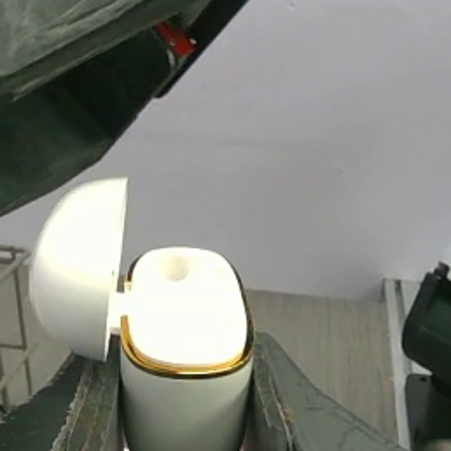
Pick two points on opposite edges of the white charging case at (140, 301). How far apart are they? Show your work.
Actual size ≈ 5.7 cm
Opposite edges: (68, 195), (240, 448)
Apparent size = sqrt((240 - 68)^2 + (448 - 195)^2) = 306 px
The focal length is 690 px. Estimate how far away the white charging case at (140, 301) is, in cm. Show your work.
Depth = focal length * actual size / apparent size = 690 * 5.7 / 306 = 12.9 cm
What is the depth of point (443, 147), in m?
0.739
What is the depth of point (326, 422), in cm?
9.3
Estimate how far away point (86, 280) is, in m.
0.120
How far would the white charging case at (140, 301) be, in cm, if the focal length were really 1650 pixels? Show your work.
Depth = focal length * actual size / apparent size = 1650 * 5.7 / 306 = 30.7 cm
